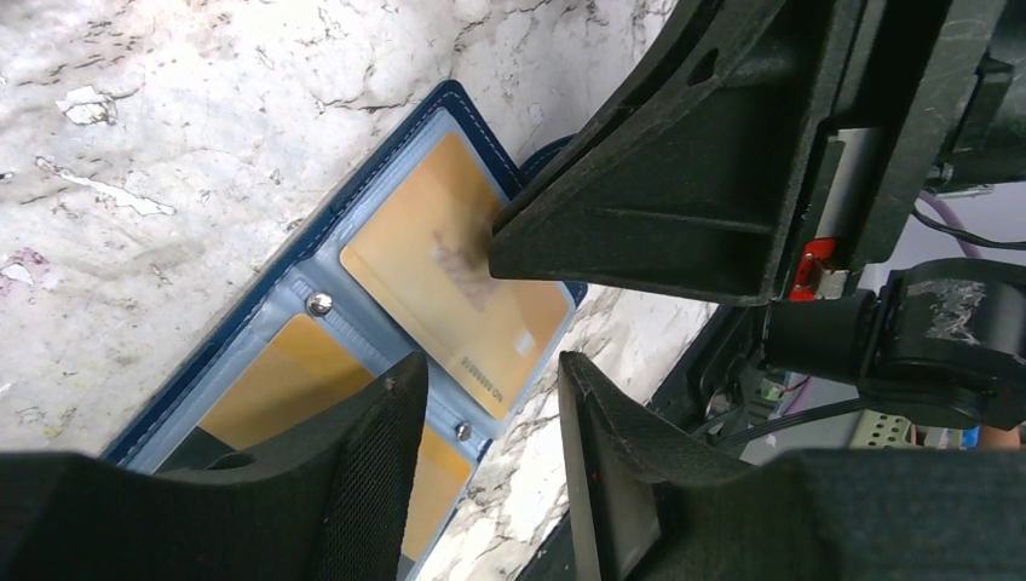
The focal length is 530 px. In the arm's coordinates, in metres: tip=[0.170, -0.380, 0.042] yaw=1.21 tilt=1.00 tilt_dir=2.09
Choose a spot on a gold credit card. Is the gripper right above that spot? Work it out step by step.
Gold credit card: pixel (482, 321)
Spot straight below the gripper: (444, 347)
Gap right in the image: about 0.016 m
Gap up in the image: about 0.006 m
Image right, in the arm's axes = (cos(yaw), sin(yaw)) = (cos(1.21), sin(1.21)) = (0.353, 0.936)
Image up, in the arm's axes = (-sin(yaw), cos(yaw)) = (-0.936, 0.353)
Move = gap right * image right + gap up * image up = 0.016 * (0.353, 0.936) + 0.006 * (-0.936, 0.353) = (0.000, 0.017) m
Goal = tip + move = (0.170, -0.380) + (0.000, 0.017) = (0.170, -0.363) m
Length of the move = sqrt(0.000^2 + 0.017^2) = 0.017 m
Lined up (within 0.02 m)? 0.017 < 0.02, so yes
